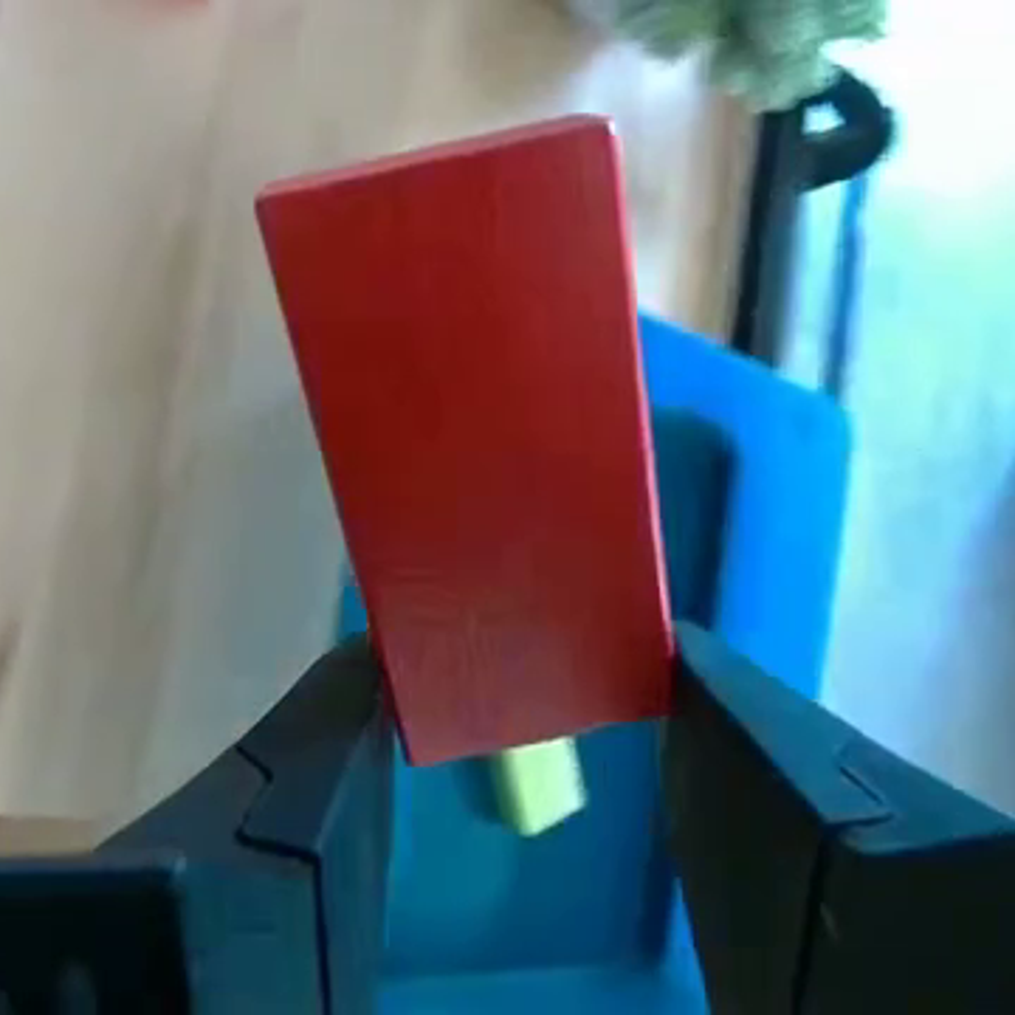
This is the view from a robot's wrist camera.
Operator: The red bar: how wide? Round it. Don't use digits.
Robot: Three centimetres.
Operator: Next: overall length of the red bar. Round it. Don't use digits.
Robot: Six centimetres.
